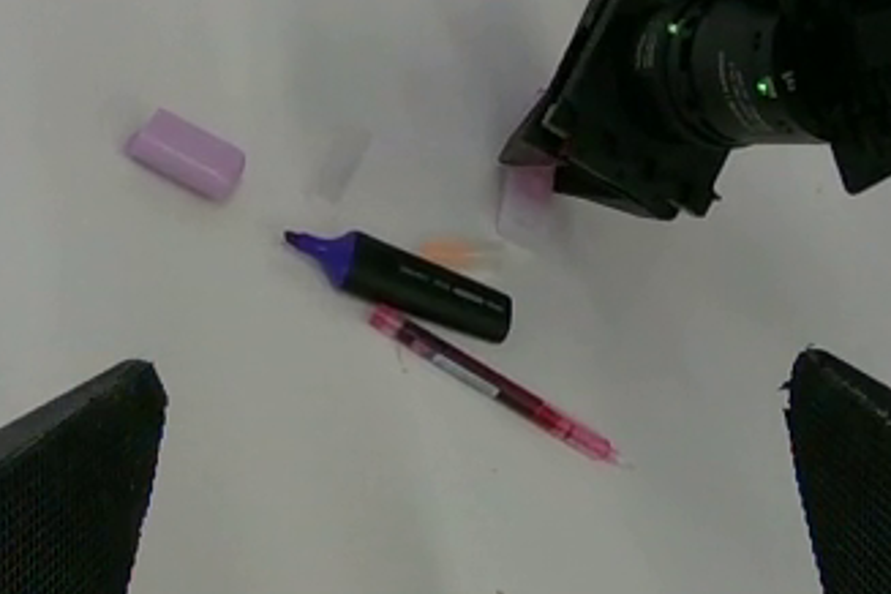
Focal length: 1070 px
In an upside-down mirrored copy of this picture, flipped only top to bottom, which half holds the small purple cap at <170, 145>: left or right?
(1) left
(2) right
(1) left
Where, right or left, would the small purple cap at <170, 145> be in a top-bottom flipped copy of the picture?
(1) right
(2) left
(2) left
